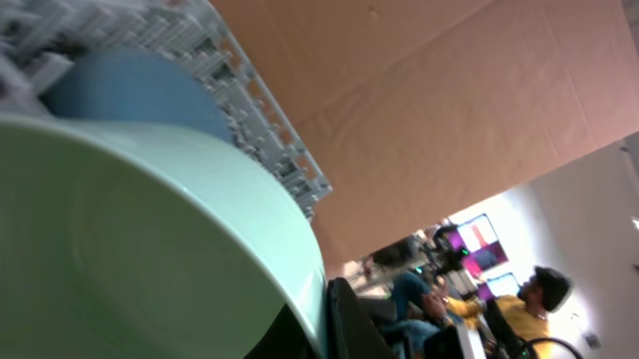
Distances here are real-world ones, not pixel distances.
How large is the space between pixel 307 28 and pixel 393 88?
235mm

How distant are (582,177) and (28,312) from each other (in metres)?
4.046

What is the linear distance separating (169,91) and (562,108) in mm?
781

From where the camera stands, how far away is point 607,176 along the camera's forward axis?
312.1 centimetres

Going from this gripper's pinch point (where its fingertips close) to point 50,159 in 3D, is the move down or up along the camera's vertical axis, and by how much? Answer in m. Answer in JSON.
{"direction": "up", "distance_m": 0.040}

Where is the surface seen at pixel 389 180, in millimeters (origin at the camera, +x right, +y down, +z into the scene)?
(171, 2, 818)

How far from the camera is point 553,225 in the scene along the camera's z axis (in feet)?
10.981

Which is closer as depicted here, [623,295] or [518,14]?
[518,14]

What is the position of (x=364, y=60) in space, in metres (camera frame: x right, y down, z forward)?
(0.096, -0.268, 0.724)

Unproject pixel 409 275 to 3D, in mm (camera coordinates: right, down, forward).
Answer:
(581, 633, 2139)

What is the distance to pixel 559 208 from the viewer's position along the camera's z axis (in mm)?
3281

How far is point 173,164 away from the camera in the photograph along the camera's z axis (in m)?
0.069

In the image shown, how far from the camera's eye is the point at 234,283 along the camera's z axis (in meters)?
0.119

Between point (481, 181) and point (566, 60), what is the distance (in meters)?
0.306

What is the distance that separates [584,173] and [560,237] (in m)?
0.723

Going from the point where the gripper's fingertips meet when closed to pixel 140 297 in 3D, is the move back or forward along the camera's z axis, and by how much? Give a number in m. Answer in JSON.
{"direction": "forward", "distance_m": 0.029}

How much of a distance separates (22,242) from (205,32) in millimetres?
615

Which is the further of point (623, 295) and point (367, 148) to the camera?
point (623, 295)

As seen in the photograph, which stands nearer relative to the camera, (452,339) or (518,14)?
(452,339)

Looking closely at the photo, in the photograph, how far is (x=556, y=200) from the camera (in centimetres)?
325.9

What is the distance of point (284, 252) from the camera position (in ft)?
0.251

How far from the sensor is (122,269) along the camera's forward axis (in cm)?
12.1

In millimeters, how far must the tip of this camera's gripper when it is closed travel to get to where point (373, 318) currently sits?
225

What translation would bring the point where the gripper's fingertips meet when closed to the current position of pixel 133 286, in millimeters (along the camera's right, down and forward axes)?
(-71, 7, 28)

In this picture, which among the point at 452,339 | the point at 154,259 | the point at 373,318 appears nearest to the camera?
the point at 154,259

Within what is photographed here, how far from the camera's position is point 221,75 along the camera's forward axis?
65.7 cm

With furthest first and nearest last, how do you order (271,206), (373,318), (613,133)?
(613,133) > (373,318) > (271,206)
